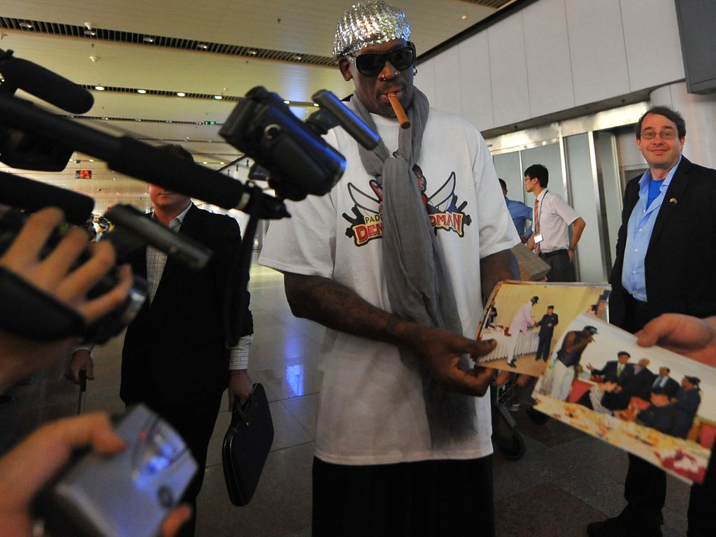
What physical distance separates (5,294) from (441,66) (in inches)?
400

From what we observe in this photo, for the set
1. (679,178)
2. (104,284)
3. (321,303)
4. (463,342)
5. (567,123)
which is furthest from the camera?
(567,123)

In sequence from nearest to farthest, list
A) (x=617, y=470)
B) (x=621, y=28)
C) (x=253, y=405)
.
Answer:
(x=253, y=405)
(x=617, y=470)
(x=621, y=28)

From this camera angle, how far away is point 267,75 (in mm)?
10508

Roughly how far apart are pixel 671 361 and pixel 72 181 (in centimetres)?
2921

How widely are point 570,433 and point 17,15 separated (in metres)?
9.57

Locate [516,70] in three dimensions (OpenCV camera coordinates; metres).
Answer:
(2.76, -3.44, 7.66)

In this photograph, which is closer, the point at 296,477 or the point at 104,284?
the point at 104,284

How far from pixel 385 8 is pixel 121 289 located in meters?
1.16

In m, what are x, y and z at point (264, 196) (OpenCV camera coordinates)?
(-0.12, -0.10, 0.59)

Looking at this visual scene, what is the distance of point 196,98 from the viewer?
1214cm

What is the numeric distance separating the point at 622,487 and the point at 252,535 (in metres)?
2.01

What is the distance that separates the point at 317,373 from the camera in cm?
435

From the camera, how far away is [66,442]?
0.42 m

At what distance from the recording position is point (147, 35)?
818 centimetres

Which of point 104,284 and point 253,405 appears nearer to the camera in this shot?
point 104,284

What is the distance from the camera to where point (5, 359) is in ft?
1.49

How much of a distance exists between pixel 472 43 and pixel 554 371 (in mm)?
9126

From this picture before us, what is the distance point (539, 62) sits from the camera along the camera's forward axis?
7277mm

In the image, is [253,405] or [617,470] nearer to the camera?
[253,405]

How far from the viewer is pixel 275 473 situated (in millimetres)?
2717

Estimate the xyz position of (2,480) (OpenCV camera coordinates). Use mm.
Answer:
(-329, 196, 407)

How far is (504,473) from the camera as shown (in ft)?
8.64
